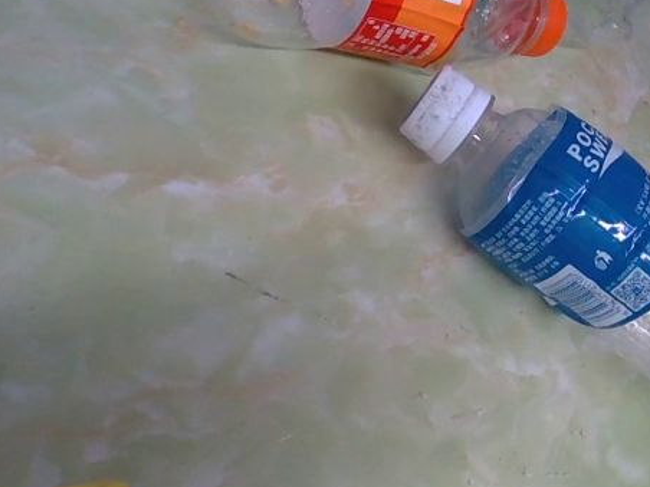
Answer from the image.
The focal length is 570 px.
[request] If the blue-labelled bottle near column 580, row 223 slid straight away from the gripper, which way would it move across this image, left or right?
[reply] Right.
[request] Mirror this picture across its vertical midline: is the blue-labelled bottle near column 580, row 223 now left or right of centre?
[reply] Left.
